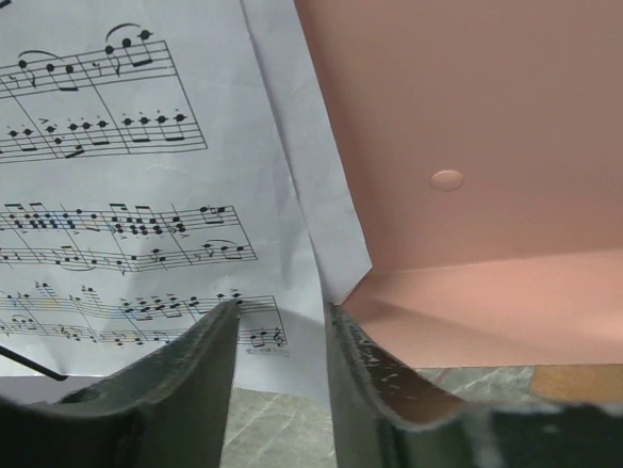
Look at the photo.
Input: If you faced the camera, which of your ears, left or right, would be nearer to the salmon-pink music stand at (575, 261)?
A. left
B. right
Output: A
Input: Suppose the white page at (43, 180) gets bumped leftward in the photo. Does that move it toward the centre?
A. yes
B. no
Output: B
